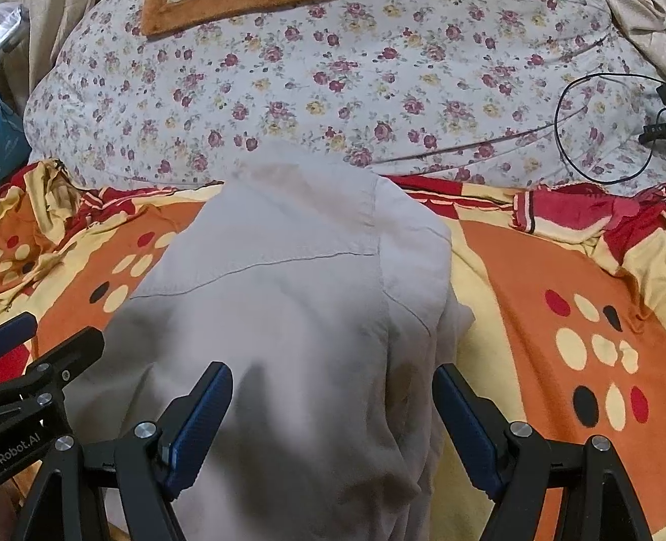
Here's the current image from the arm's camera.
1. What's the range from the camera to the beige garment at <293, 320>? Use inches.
6 in
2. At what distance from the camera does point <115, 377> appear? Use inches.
6 in
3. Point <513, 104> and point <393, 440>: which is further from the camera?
point <513, 104>
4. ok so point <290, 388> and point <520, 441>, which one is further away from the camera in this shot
point <290, 388>
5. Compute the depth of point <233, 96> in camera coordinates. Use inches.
17 in
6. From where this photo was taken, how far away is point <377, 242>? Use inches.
7 in
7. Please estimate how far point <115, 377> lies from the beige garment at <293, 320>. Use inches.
5 in
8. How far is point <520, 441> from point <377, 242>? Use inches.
5 in
